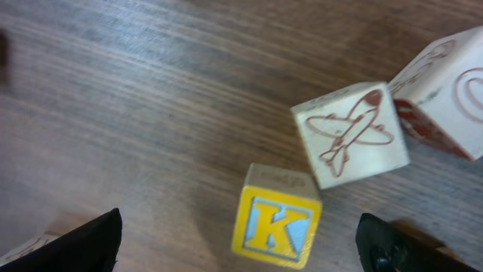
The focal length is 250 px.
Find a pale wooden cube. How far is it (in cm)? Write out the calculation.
Pixel: (348, 123)
Endpoints: (306, 148), (397, 119)
Apparent size = √((397 − 306)² + (148 − 119)²) = 96 px
Actual size ≈ 3.1 cm
Depth = focal length × actual size / apparent size = 250 × 3.1 / 96 = 8.1 cm
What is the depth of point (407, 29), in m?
0.101
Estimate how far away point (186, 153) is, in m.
0.125
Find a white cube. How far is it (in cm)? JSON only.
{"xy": [436, 87], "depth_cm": 7.6}
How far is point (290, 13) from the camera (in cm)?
10.7
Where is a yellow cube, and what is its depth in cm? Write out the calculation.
Pixel: (281, 203)
Endpoints: (238, 207), (317, 224)
Apparent size = √((317 − 238)² + (224 − 207)²) = 81 px
Actual size ≈ 3.0 cm
Depth = focal length × actual size / apparent size = 250 × 3.0 / 81 = 9.3 cm
